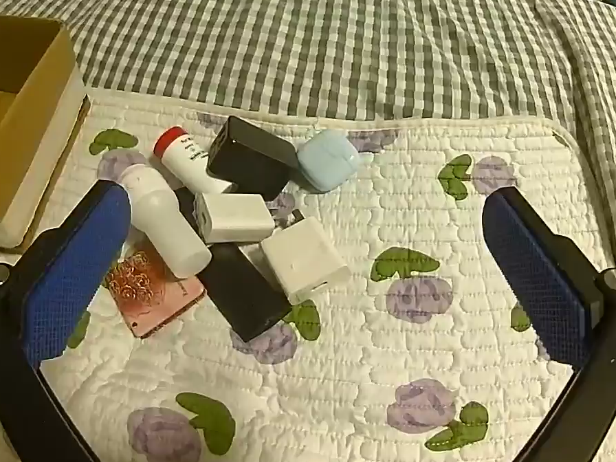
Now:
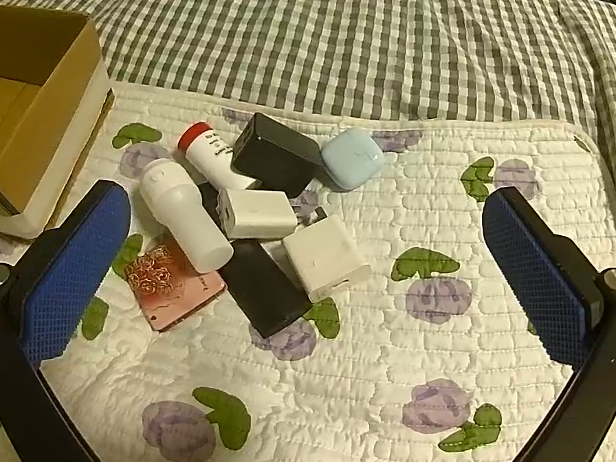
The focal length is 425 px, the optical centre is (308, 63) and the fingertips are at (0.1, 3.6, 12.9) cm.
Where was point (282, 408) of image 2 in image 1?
[267, 411]
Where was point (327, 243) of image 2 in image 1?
[305, 245]
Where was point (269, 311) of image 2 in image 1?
[249, 315]
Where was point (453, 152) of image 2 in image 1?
[429, 151]
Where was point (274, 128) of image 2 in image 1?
[249, 131]
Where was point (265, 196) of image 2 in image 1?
[242, 200]
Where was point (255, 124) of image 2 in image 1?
[230, 127]
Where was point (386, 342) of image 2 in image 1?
[368, 343]
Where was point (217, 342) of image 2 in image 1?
[199, 348]
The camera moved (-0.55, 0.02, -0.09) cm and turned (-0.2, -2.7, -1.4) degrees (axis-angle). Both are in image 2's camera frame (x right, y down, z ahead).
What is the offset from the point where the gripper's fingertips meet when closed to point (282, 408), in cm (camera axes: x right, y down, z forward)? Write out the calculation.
Match in image 1: (267, 411)
Lens distortion: too large to triangulate
Depth: about 20.2 cm
Right of the camera: about -1.6 cm
Down from the camera: about 21.7 cm
From the fingertips = (right, down, depth) - fingertips = (-1.6, 21.7, 20.2) - (0.1, 3.6, 12.9) = (-1.7, 18.1, 7.3) cm
Is that point where the fingertips would close? no
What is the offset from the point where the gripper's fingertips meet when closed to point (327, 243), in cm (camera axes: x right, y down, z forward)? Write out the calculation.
Match in image 1: (305, 245)
Lens distortion: small
Corrected for the turn = (305, 245) rotated by (0.2, 2.7, 1.4) degrees = (321, 243)
Disparity in x = 321 - 327 = -6 px, too small to triangulate
Depth: about 28.7 cm
Right of the camera: about 1.4 cm
Down from the camera: about 13.0 cm
From the fingertips = (right, down, depth) - fingertips = (1.4, 13.0, 28.7) - (0.1, 3.6, 12.9) = (1.3, 9.4, 15.8) cm
Is that point where the fingertips would close? no
